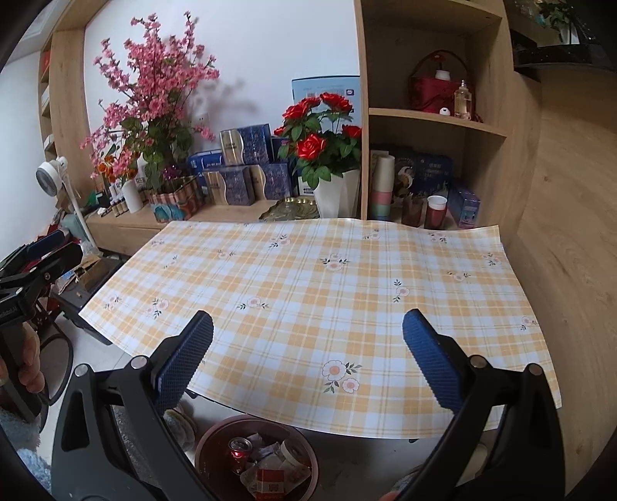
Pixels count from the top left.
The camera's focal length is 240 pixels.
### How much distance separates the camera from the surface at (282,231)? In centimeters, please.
72.7 centimeters

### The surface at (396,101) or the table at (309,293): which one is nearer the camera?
the table at (309,293)

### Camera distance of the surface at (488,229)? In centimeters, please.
59.3 centimeters

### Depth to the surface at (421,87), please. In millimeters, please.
603 millimeters

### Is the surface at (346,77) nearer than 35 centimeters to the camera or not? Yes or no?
no

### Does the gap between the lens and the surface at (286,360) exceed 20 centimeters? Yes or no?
yes

